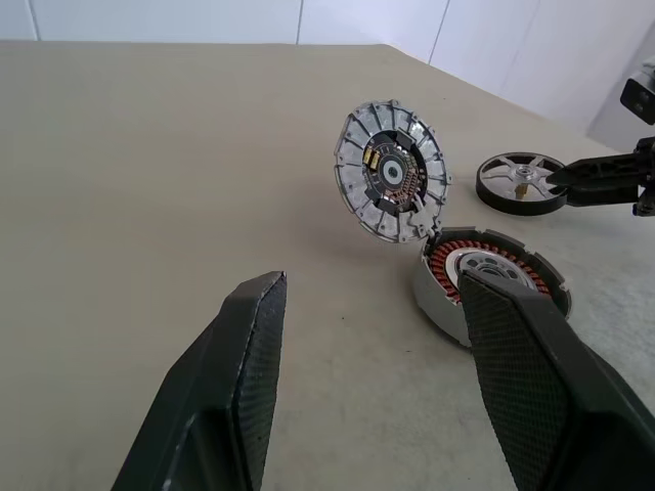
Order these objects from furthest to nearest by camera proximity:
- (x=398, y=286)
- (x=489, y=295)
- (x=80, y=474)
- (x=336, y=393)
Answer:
1. (x=398, y=286)
2. (x=336, y=393)
3. (x=80, y=474)
4. (x=489, y=295)

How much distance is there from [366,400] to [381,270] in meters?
0.099

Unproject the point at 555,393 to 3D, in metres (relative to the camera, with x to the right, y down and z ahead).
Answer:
(0.036, 0.023, 0.064)

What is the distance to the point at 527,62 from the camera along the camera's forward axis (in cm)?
93.4

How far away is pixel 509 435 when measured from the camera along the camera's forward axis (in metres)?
0.078

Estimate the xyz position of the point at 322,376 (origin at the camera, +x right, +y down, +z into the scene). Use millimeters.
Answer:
(-3, 64, 202)

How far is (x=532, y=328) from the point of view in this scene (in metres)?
0.070

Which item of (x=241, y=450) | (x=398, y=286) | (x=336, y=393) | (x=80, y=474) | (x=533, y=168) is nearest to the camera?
(x=241, y=450)

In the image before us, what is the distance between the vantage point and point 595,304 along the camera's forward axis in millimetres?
286

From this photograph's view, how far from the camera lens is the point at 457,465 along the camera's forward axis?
0.179m

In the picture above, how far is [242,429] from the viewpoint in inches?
2.47

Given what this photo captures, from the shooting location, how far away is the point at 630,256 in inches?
13.73

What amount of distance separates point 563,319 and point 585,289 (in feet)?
0.886

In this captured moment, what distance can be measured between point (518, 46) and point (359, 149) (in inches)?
34.37

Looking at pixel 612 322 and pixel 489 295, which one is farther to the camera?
pixel 612 322

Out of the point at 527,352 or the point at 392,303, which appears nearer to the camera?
the point at 527,352

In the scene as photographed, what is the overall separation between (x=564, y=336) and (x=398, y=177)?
0.191 metres

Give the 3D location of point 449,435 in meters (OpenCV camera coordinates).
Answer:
(0.057, 0.088, 0.190)

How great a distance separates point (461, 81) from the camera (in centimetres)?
75.0

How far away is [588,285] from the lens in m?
0.302

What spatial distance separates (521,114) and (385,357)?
0.569 m

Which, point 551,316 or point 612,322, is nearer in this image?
point 551,316

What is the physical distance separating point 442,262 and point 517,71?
0.893m
